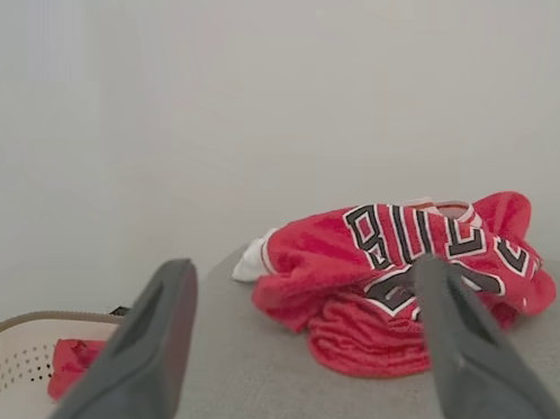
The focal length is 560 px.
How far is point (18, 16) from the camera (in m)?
0.728
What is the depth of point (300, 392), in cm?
35.0
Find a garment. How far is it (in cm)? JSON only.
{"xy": [333, 289], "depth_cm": 37.7}
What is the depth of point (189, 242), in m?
0.905
